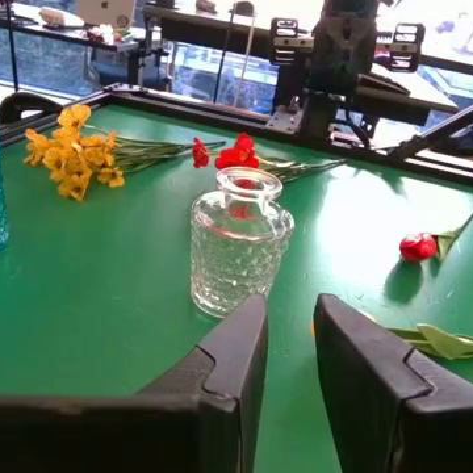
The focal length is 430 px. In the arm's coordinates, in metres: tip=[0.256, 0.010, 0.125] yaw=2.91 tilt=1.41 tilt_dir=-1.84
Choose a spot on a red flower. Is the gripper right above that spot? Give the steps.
Red flower: pixel (419, 247)
Going straight down, the gripper lands: below the image
Gap right in the image: about 0.185 m
Gap up in the image: about 0.291 m
Image right, in the arm's axes = (cos(yaw), sin(yaw)) = (cos(2.91), sin(2.91)) = (-0.973, 0.230)
Image up, in the arm's axes = (-sin(yaw), cos(yaw)) = (-0.230, -0.973)
Move = gap right * image right + gap up * image up = 0.185 * (-0.973, 0.230) + 0.291 * (-0.230, -0.973) = (-0.247, -0.241) m
Goal = tip + move = (0.256, 0.010) + (-0.247, -0.241) = (0.009, -0.231) m
Length of the move = sqrt((-0.247)^2 + (-0.241)^2) = 0.345 m
Lined up (within 0.02 m)? 0.345 >= 0.02, so no
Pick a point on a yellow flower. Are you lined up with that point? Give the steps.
Yellow flower: pixel (109, 176)
Going straight down, the gripper lands: below the image
Gap right in the image: about -0.154 m
Gap up in the image: about 0.380 m
Image right, in the arm's axes = (cos(yaw), sin(yaw)) = (cos(2.91), sin(2.91)) = (-0.973, 0.230)
Image up, in the arm's axes = (-sin(yaw), cos(yaw)) = (-0.230, -0.973)
Move = gap right * image right + gap up * image up = -0.154 * (-0.973, 0.230) + 0.380 * (-0.230, -0.973) = (0.062, -0.405) m
Goal = tip + move = (0.256, 0.010) + (0.062, -0.405) = (0.318, -0.395) m
Length of the move = sqrt(0.062^2 + (-0.405)^2) = 0.410 m
Lined up (within 0.02 m)? 0.410 >= 0.02, so no
